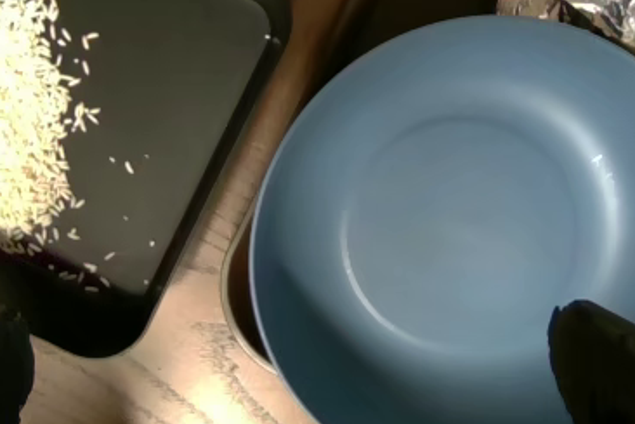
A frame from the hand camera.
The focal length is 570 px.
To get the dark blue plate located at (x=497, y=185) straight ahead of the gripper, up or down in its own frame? Down.
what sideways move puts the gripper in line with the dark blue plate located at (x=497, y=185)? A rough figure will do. Right: 0.10 meters.
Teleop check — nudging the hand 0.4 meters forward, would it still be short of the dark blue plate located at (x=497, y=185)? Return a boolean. False
